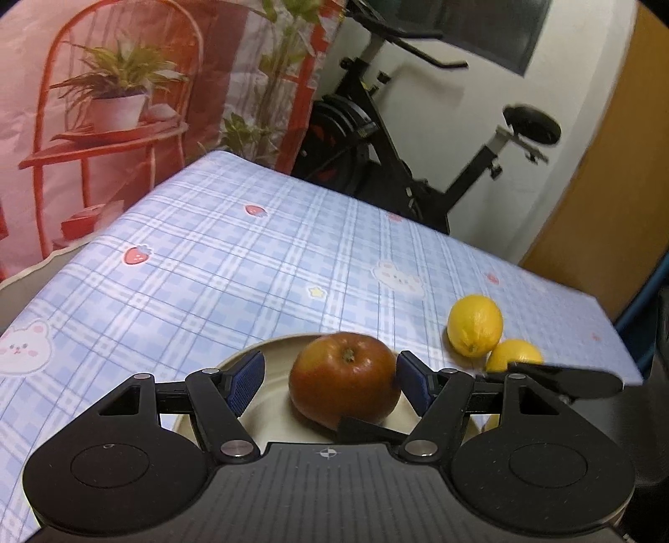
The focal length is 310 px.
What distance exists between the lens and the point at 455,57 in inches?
43.85

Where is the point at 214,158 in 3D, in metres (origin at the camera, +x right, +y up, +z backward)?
(-0.193, 0.191, -0.435)

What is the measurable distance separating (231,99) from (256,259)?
2.487 ft

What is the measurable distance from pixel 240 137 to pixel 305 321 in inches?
33.60

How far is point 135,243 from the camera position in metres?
0.240

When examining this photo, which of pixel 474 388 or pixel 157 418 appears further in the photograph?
pixel 474 388

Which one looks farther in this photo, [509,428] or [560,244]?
[560,244]

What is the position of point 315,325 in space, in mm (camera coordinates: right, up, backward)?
(-18, -34, -243)

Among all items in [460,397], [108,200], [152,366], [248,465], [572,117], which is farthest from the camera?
[572,117]

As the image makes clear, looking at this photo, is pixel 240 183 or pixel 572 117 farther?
pixel 572 117

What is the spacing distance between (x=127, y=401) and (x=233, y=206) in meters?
0.297

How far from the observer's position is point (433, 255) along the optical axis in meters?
0.409

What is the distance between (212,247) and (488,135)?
4.577 ft

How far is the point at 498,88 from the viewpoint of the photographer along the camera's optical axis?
1.093 meters

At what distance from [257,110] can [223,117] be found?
145 mm

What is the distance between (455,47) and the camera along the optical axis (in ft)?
3.565

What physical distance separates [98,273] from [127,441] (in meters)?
0.212

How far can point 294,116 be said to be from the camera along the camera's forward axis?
1044 millimetres

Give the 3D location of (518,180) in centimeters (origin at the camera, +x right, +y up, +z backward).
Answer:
(80.5, 45.0, -117.9)

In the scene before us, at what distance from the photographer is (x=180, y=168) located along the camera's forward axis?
2.503 ft

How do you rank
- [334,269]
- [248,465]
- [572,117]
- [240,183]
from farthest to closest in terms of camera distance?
[572,117] → [240,183] → [334,269] → [248,465]

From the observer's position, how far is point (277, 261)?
28.9 cm

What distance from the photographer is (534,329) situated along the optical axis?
35.8cm
